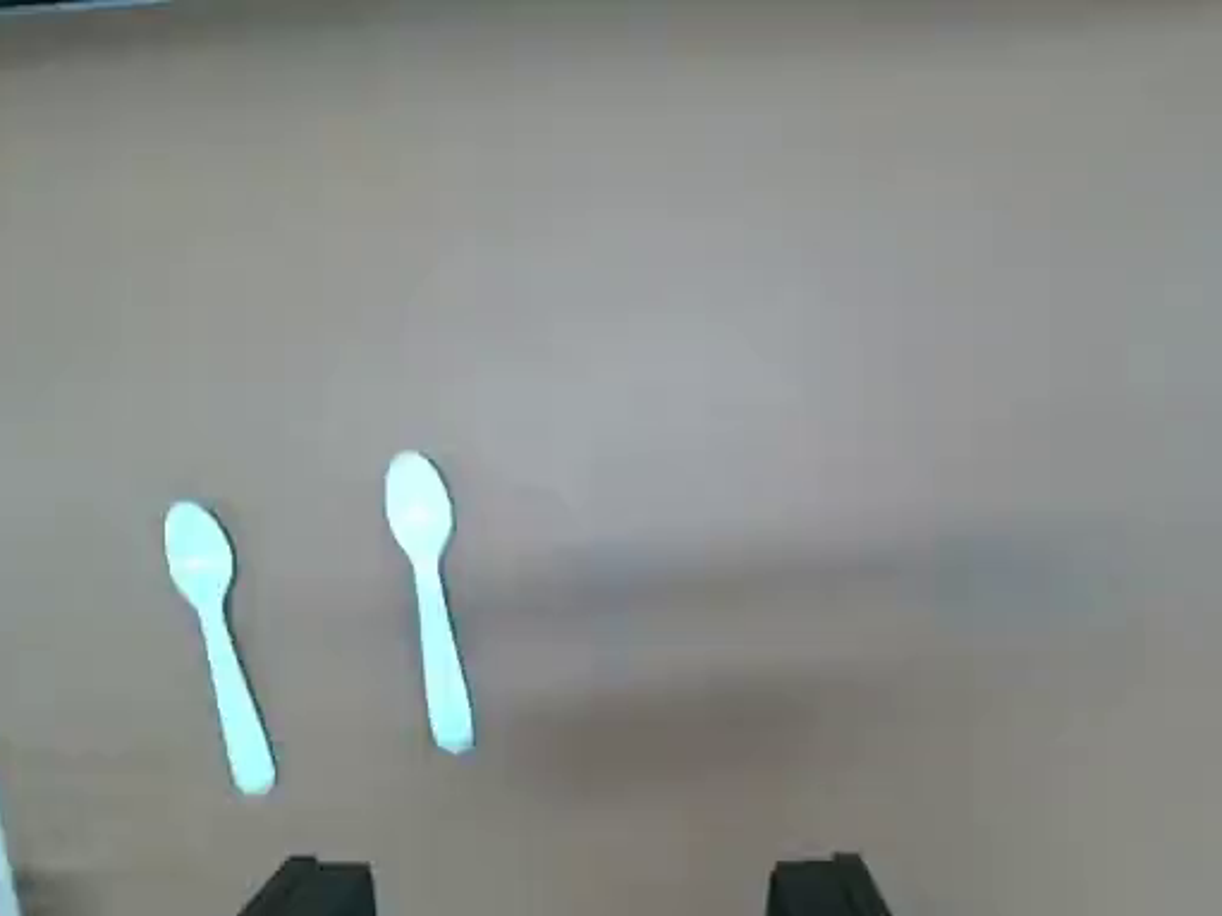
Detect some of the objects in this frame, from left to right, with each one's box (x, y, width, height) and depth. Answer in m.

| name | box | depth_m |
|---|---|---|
| light blue plastic spoon | [163, 502, 112, 294] | 0.484 |
| light blue plastic spoon | [385, 452, 88, 301] | 0.485 |

